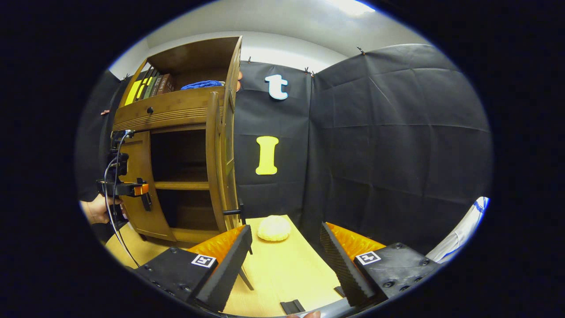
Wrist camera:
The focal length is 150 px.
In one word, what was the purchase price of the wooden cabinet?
Unknown
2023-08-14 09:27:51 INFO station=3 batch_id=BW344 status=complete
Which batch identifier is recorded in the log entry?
BW344
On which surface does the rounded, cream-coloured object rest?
The rounded, cream-coloured object rests on the pale wooden table.
How far does the spot at (202, 84) lie from the point of view of this shot, in centimeters?
Relative to the camera, the spot at (202, 84) sits at a depth of 43.0 cm.
What's the range from the camera to the surface at (370, 123), in centimeters?
The z-distance from the camera to the surface at (370, 123) is 67.8 cm.
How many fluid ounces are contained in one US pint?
One US pint contains 16 US fluid ounces.
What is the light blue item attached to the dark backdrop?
A letter "t"
